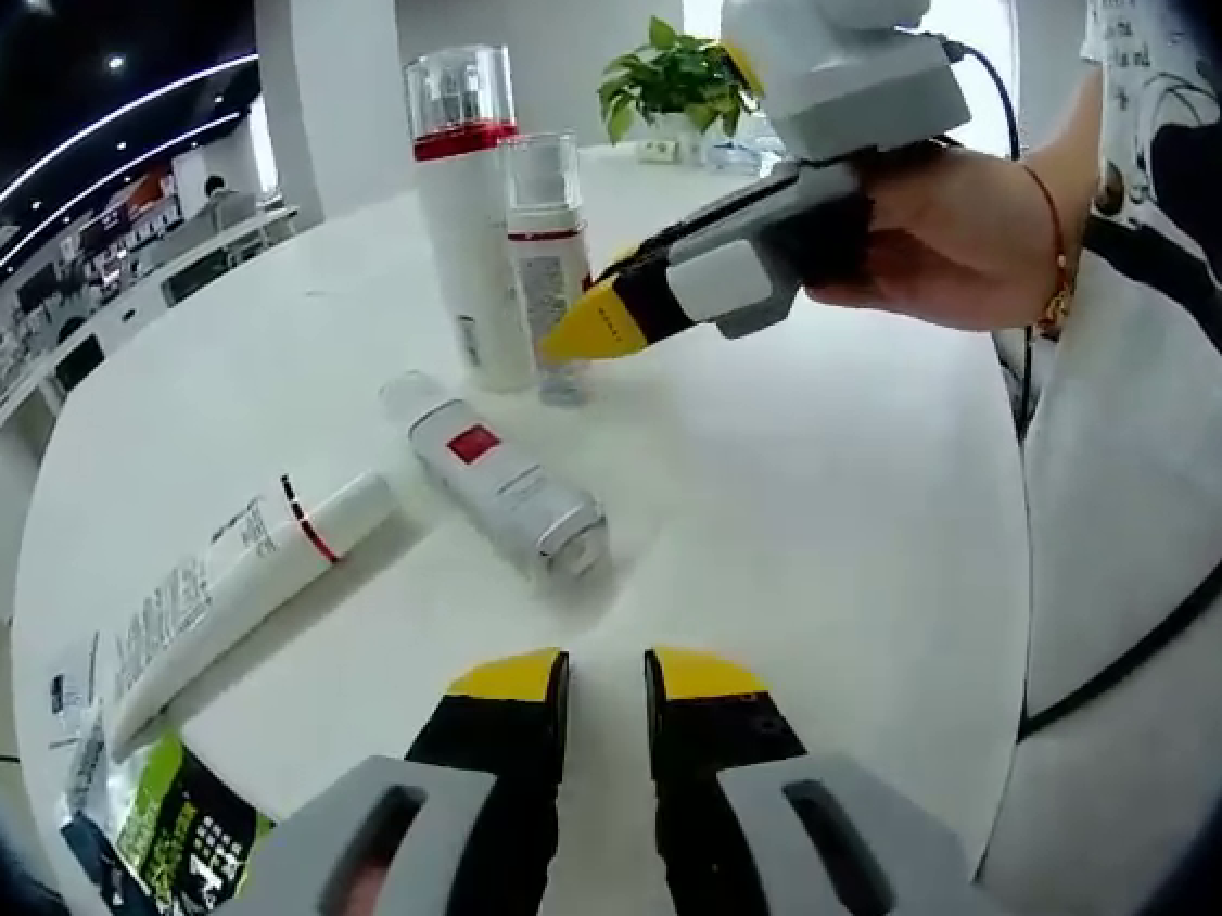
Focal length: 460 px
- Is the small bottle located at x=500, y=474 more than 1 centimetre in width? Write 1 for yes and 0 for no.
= 1
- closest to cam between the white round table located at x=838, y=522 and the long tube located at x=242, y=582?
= long tube
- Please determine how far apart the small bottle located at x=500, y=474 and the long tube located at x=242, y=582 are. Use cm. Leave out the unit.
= 10.2
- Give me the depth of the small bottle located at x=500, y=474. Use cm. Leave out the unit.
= 14.2
